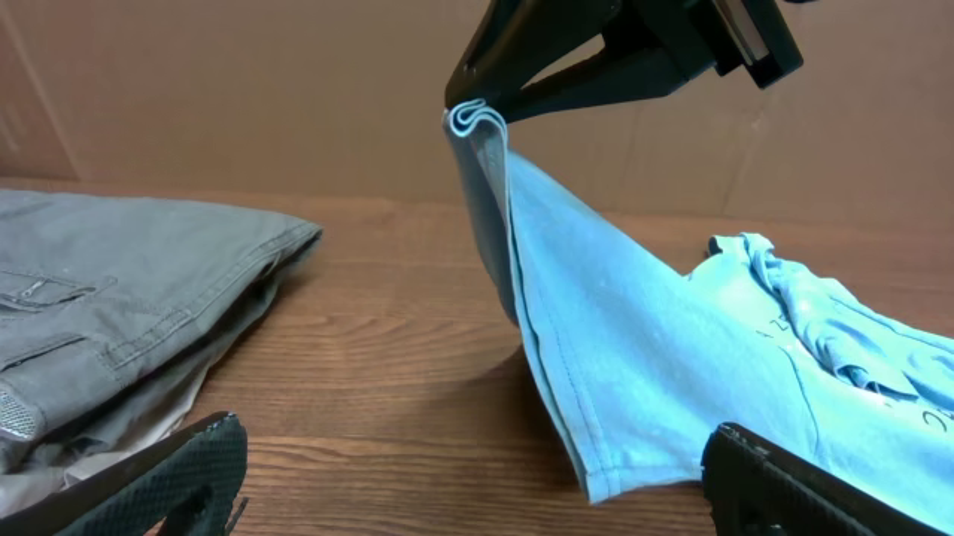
Lining my fingers up with the grey garment @ column 127, row 270 takes a sideways move of 22.6 cm to the left.
In the pointing direction, the distance still to close between the jaws and the grey garment @ column 127, row 270 is 20.4 cm.
